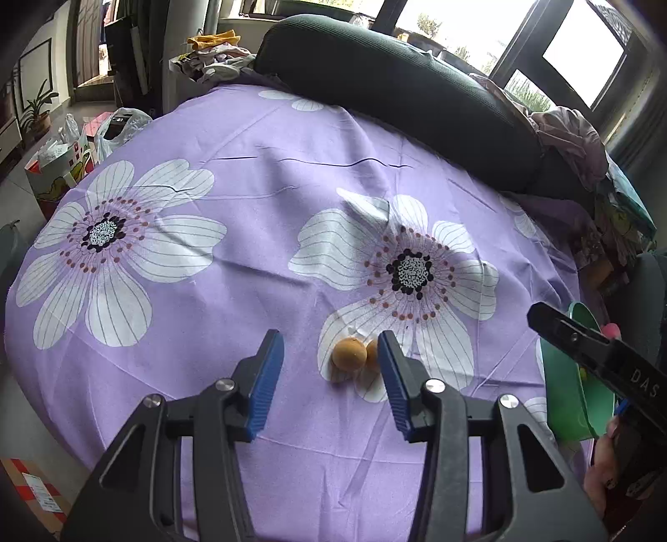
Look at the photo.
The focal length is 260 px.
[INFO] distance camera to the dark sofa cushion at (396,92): 17.3 inches.
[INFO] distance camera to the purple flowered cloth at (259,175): 10.7 inches.
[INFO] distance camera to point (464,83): 16.3 inches.
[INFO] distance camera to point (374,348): 7.3 inches.
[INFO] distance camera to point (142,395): 4.9 inches.
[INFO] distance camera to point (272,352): 4.0 inches.
